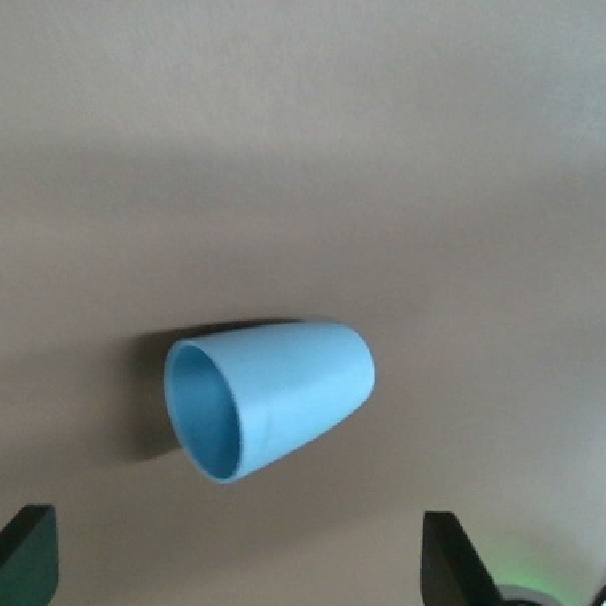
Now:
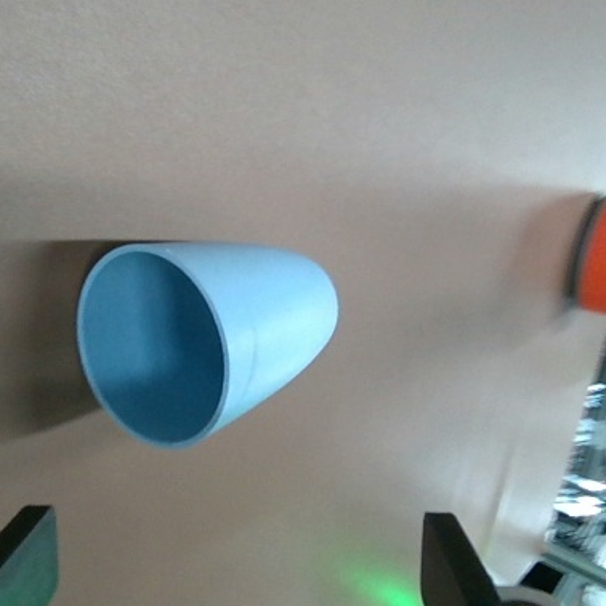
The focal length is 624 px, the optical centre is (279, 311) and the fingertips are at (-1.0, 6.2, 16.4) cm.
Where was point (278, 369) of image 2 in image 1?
[299, 428]
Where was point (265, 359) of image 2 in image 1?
[281, 424]
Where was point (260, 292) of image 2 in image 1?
[279, 372]
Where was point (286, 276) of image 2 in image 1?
[312, 352]
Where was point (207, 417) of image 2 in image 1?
[234, 465]
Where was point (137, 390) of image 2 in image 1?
[202, 437]
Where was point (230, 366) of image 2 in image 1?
[244, 432]
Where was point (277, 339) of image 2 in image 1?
[294, 408]
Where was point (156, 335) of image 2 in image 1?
[212, 400]
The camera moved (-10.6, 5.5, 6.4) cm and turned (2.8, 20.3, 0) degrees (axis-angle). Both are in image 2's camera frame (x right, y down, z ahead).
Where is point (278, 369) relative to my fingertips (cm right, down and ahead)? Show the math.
Same point in image 1: (299, 428)
Lens distortion: small
With the camera's turn undone = (299, 428) rotated by (-2.8, -20.3, 0) degrees = (70, 467)
Disparity in x = 70 - 278 = -208 px
Pixels from centre = 70 - 279 = -209 px
Depth = (focal length · move right - pixels from centre · move ahead) / disparity = (624 · (-10.6) - (-209) · 6.4) / (-208) = (-6614.4 - (-1337.6)) / (-208) = -5276.8 / (-208) = 25.4 cm
Right of the camera = (x - centre x) · depth / focal length = (278 - 279) · 25.4 / 624 = 0.0 cm
Down from the camera = (y - centre y) · depth / focal length = (369 - 311) · 25.4 / 624 = 2.4 cm
From the fingertips = (right, down, depth) - fingertips = (0.0, 2.4, 25.4) - (-1.0, 6.2, 16.4) = (1.0, -3.8, 9.0) cm
Between the fingers? no
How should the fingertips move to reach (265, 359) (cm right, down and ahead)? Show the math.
Same point in image 1: (281, 424)
Lens distortion: small
With the camera's turn undone = (281, 424) rotated by (-2.8, -20.3, 0) degrees = (49, 465)
Disparity in x = 49 - 265 = -216 px
Pixels from centre = 49 - 279 = -230 px
Depth = (focal length · move right - pixels from centre · move ahead) / disparity = (624 · (-10.6) - (-230) · 6.4) / (-216) = (-6614.4 - (-1472)) / (-216) = -5142.4 / (-216) = 23.8 cm
Right of the camera = (x - centre x) · depth / focal length = (265 - 279) · 23.8 / 624 = -0.5 cm
Down from the camera = (y - centre y) · depth / focal length = (359 - 311) · 23.8 / 624 = 1.8 cm
From the fingertips = (right, down, depth) - fingertips = (-0.5, 1.8, 23.8) - (-1.0, 6.2, 16.4) = (0.5, -4.4, 7.4) cm
Between the fingers? no
